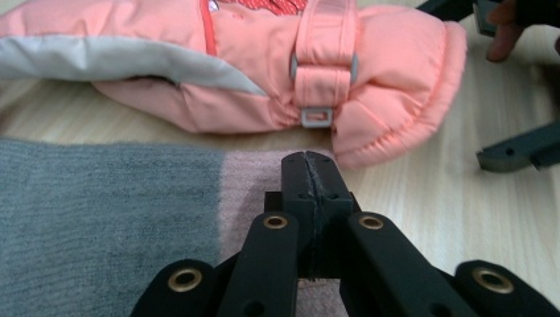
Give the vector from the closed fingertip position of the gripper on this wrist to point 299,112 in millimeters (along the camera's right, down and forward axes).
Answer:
(-2, -26, 5)

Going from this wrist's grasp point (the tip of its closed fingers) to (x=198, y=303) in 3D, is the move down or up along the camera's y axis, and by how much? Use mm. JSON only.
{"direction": "down", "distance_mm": 18}

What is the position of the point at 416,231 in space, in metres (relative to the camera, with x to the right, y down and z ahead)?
(0.060, 0.032, 0.126)

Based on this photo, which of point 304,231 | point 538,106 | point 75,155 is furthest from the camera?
point 538,106

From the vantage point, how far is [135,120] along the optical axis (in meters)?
0.14

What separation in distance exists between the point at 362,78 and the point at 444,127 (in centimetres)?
8.2

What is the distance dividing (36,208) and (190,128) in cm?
6.6

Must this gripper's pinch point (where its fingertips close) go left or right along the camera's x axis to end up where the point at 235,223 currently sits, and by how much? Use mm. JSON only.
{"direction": "left", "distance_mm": 25}

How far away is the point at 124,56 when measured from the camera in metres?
0.10

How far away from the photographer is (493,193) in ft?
0.46

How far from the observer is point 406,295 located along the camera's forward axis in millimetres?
49

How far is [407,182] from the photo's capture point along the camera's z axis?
0.14 meters

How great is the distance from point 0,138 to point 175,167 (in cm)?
7.9

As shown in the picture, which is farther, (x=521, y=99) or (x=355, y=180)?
(x=521, y=99)

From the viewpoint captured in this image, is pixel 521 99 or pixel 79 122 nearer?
pixel 79 122

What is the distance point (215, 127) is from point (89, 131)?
0.215 ft

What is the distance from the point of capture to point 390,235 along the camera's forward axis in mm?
66

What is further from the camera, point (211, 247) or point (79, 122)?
point (79, 122)

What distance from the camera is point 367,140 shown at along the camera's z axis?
0.11m

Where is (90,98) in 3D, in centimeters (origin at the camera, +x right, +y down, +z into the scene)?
(-9.6, -3.1, 14.4)

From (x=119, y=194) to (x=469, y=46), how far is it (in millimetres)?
234

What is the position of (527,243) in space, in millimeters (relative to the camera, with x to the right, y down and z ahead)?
(111, 38, 128)

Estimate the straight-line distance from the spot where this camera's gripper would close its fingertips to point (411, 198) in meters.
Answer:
0.06

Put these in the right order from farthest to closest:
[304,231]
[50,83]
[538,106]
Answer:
[538,106] → [50,83] → [304,231]

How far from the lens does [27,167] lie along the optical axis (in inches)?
4.65

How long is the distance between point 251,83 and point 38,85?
11.8cm

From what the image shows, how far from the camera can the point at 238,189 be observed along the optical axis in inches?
4.35
